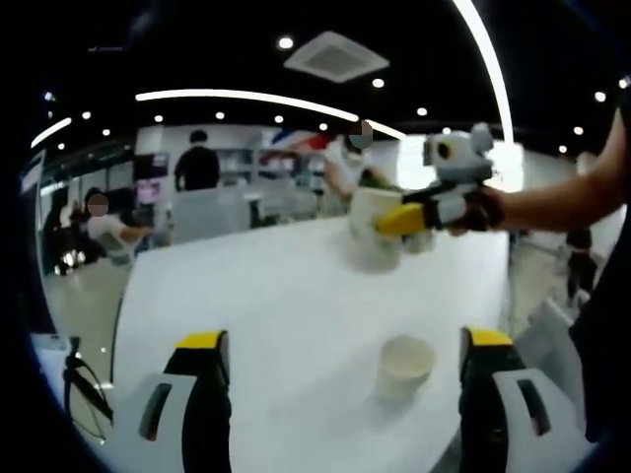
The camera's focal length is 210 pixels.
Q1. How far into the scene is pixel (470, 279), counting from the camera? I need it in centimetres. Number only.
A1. 64

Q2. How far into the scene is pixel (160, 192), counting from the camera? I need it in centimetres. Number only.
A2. 210

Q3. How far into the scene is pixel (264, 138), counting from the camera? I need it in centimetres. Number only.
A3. 488

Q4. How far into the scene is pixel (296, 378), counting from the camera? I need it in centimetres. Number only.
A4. 29

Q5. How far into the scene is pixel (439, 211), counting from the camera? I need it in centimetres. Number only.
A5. 19

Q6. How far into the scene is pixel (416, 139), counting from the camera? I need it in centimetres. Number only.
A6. 517

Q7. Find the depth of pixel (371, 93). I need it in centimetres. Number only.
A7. 353

